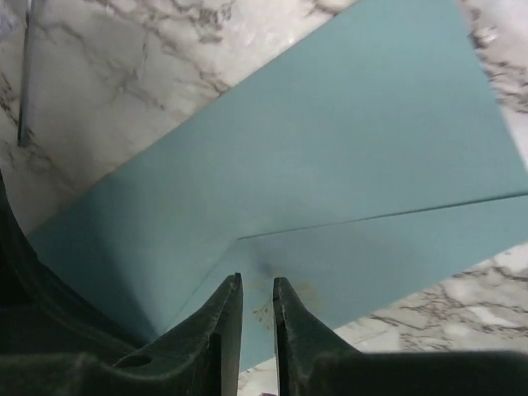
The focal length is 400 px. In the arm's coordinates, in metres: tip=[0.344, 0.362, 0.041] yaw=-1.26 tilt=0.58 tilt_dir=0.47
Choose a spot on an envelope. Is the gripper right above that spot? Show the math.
Envelope: pixel (357, 171)
Going straight down, the gripper lands at: (265, 263)
Error right in the image ≈ 0.037 m
Error up in the image ≈ 0.040 m
Image right, in the arm's axes = (cos(yaw), sin(yaw)) = (cos(-1.26), sin(-1.26)) = (0.306, -0.952)
Image up, in the arm's axes = (-sin(yaw), cos(yaw)) = (0.952, 0.306)
Move = error right × image right + error up × image up = 0.037 × (0.306, -0.952) + 0.040 × (0.952, 0.306) = (0.049, -0.023) m
Goal = tip + move = (0.344, 0.362) + (0.049, -0.023) = (0.393, 0.339) m
Distance to move = √(0.049² + (-0.023)²) = 0.054 m
Lined up (within 0.02 m)? 0.054 ≥ 0.02, so no
